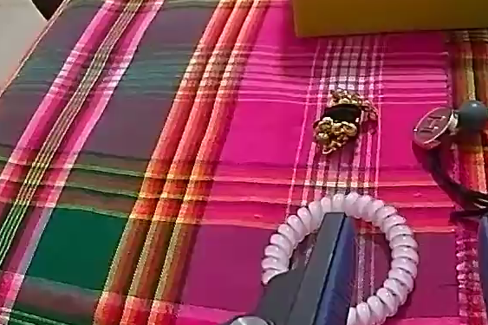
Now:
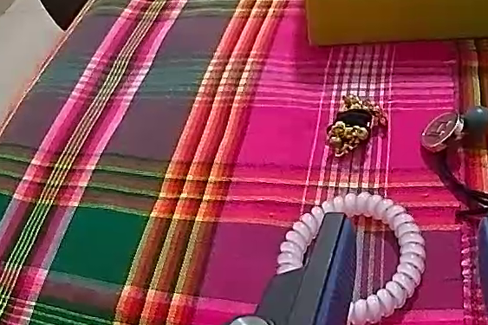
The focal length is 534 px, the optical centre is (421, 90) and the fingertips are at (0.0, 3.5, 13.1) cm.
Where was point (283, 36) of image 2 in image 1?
[268, 28]
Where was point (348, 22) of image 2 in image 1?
[337, 13]
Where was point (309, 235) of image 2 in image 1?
[295, 238]
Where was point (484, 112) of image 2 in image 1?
[480, 106]
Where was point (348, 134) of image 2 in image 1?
[335, 131]
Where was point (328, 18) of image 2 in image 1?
[315, 8]
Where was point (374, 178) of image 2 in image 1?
[363, 177]
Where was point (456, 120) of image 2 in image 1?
[450, 115]
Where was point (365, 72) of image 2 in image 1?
[354, 65]
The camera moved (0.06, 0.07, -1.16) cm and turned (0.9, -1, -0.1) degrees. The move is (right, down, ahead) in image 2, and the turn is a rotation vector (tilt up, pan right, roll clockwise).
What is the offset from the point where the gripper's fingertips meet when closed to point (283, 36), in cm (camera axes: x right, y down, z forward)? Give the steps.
In image 1: (268, 28)
Lens distortion: small
Without the rotation = (268, 28) rotated by (-0.9, 1, 0.1) degrees = (278, 37)
Shift in x = 278 - 283 = -5 px, too small to triangulate
Depth by eye ≈ 28.3 cm
Right of the camera ≈ -7.5 cm
Down from the camera ≈ -2.9 cm
Offset = (right, down, depth) - fingertips = (-7.5, -2.9, 28.3) - (0.0, 3.5, 13.1) = (-7.5, -6.4, 15.2) cm
Between the fingers? no
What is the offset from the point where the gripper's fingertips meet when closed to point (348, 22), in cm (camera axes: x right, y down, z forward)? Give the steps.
In image 1: (337, 13)
Lens distortion: small
Without the rotation = (337, 13) rotated by (-0.9, 1, 0.1) degrees = (347, 22)
Shift in x = 347 - 348 = -1 px, too small to triangulate
Depth by eye ≈ 26.8 cm
Right of the camera = (x - centre x) · depth / focal length = (348 - 421) · 26.8 / 534 = -3.7 cm
Down from the camera = (y - centre y) · depth / focal length = (22 - 90) · 26.8 / 534 = -3.4 cm
Offset = (right, down, depth) - fingertips = (-3.7, -3.4, 26.8) - (0.0, 3.5, 13.1) = (-3.7, -6.9, 13.7) cm
Between the fingers? no
